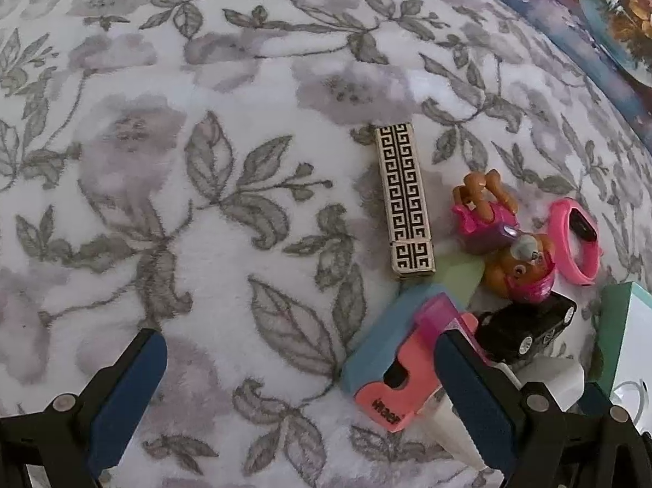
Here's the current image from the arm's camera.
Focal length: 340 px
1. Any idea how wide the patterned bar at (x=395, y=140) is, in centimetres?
About 2.0 centimetres.
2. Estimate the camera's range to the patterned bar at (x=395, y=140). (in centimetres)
About 16.7 centimetres.
